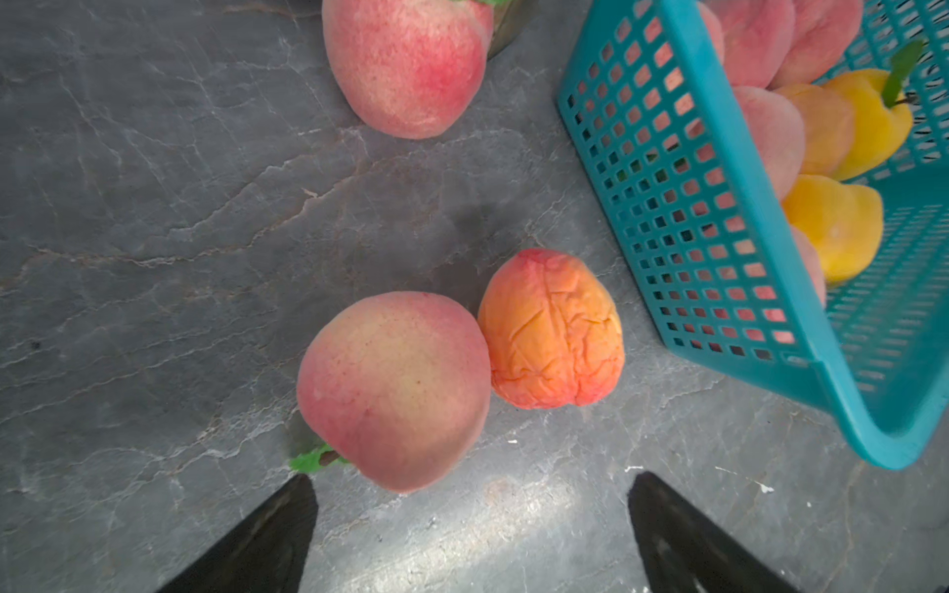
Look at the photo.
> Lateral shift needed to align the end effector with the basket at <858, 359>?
right: 20.9 cm
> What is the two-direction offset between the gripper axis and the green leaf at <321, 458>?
left: 5.8 cm, then down: 2.2 cm
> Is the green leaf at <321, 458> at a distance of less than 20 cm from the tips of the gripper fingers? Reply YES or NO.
YES
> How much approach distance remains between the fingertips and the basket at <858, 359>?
8.3 cm
